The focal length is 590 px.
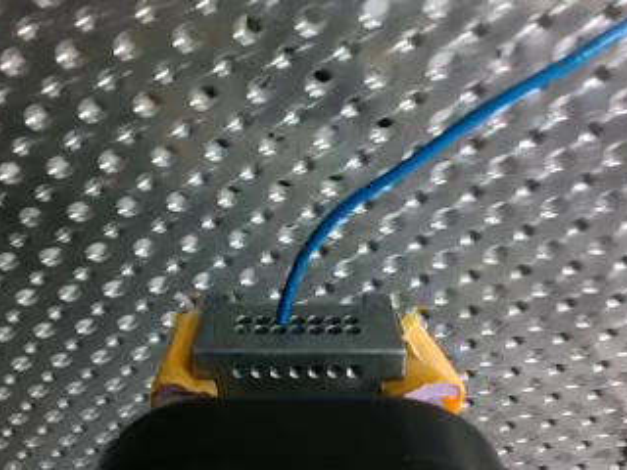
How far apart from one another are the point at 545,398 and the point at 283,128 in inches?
7.38

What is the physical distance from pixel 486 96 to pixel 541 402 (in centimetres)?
16.4

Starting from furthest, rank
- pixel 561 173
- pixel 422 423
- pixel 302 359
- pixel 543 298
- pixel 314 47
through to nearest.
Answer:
pixel 543 298 → pixel 561 173 → pixel 314 47 → pixel 302 359 → pixel 422 423

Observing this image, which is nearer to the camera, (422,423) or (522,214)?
(422,423)

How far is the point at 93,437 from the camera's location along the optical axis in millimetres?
310

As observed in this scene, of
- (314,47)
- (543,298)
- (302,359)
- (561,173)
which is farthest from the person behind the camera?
(543,298)

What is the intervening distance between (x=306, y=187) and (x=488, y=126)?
0.068 meters

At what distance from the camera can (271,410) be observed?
80 mm

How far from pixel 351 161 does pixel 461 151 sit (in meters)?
0.039

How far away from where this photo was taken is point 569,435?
30.5 centimetres

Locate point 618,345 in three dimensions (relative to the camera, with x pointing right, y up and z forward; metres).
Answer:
(0.135, -0.049, 0.269)

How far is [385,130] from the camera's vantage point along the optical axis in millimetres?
210

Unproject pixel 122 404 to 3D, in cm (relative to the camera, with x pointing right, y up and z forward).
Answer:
(-9.7, -8.6, 29.5)

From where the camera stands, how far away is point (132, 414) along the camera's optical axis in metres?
0.299

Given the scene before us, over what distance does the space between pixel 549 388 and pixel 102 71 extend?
0.240 m

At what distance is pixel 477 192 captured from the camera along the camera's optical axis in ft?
0.736

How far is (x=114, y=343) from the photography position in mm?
272

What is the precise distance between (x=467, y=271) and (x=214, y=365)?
0.520 feet

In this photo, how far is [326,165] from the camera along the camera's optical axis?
0.713ft

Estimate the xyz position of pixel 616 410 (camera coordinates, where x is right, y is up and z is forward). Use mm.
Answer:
(147, -86, 294)

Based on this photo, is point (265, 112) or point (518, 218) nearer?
point (265, 112)

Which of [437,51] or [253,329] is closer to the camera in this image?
[253,329]

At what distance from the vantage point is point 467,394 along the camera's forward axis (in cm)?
28.8
